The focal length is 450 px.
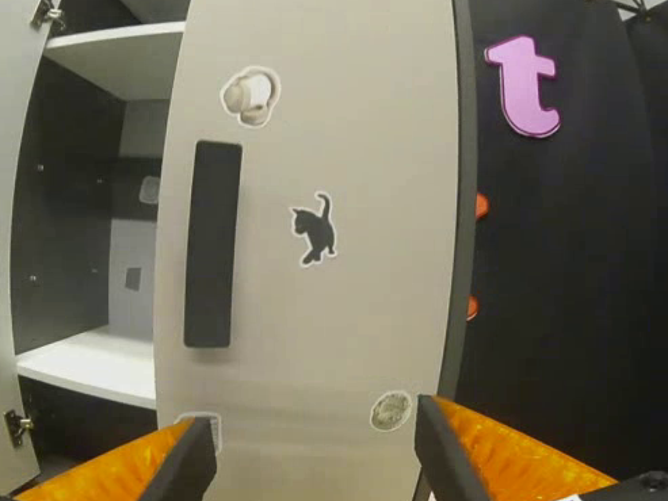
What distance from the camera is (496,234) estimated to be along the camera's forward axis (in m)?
0.878

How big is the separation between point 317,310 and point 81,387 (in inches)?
11.50

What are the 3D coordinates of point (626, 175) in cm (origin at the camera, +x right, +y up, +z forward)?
(71.8, 19.4, 86.5)

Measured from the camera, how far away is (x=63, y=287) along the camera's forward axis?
21.23 inches

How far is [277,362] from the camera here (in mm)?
384

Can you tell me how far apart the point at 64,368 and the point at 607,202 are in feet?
3.623

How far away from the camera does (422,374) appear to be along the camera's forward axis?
42.2cm

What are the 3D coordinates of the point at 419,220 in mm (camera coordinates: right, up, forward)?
(84, 33, 414)

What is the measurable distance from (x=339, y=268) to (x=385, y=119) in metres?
0.171

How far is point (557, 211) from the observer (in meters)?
0.874

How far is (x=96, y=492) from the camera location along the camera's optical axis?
0.273 ft

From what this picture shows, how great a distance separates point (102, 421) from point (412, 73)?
76.4cm

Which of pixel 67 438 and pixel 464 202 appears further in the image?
pixel 67 438

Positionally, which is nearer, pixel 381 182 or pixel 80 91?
pixel 381 182

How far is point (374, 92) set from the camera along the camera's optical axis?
39.8 cm

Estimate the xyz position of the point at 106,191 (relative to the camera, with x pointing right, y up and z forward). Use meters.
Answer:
(-0.382, 0.109, 0.648)

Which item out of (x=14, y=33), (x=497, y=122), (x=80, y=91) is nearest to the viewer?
(x=14, y=33)

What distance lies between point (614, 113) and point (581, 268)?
0.449 m

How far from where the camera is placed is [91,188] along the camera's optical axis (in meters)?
0.602

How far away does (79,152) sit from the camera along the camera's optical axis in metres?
0.551

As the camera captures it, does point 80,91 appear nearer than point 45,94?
No

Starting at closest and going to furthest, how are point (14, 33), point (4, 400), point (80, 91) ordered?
point (14, 33), point (4, 400), point (80, 91)

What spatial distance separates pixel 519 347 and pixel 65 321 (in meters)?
0.891
